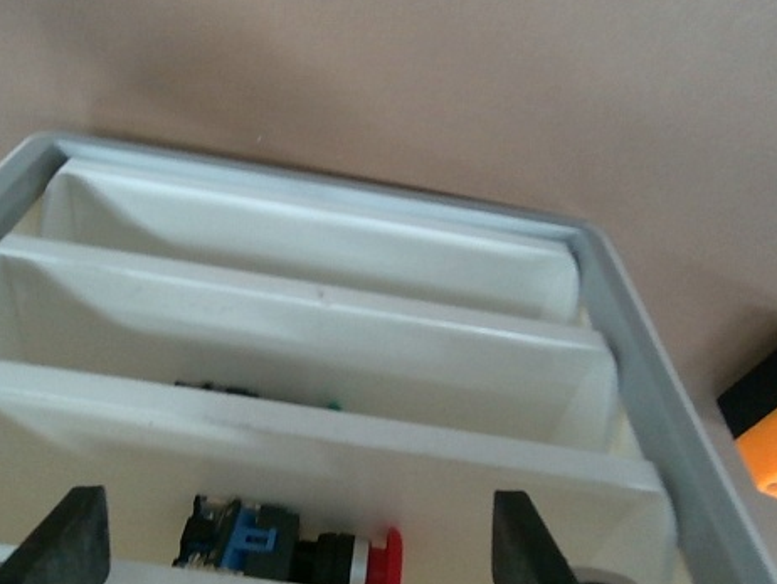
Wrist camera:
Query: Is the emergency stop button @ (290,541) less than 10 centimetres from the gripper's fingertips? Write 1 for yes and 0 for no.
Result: 1
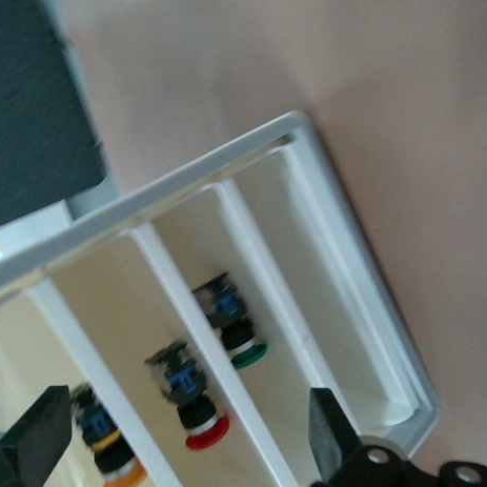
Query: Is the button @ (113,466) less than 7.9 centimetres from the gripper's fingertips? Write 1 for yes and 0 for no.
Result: 0
